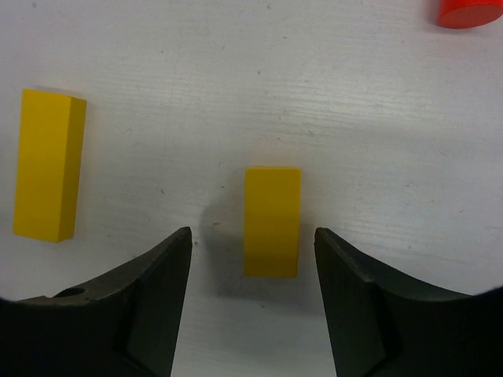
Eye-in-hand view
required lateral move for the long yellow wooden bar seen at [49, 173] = left
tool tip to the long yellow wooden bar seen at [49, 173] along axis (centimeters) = 2.1
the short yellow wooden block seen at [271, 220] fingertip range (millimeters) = 17
